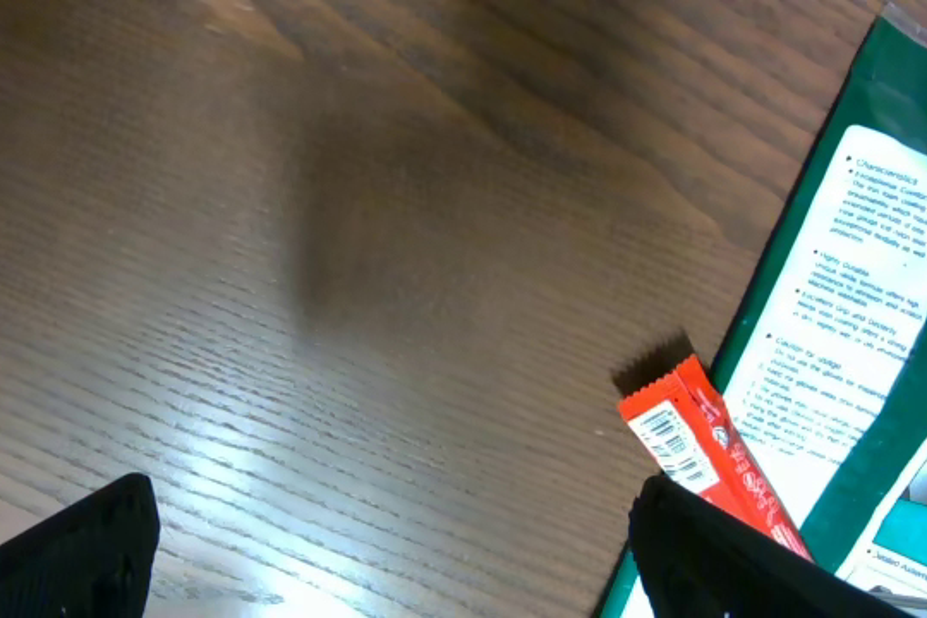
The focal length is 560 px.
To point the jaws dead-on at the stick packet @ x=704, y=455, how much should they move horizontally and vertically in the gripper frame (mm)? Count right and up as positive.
(+107, -55)

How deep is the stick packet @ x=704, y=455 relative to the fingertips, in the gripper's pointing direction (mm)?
78

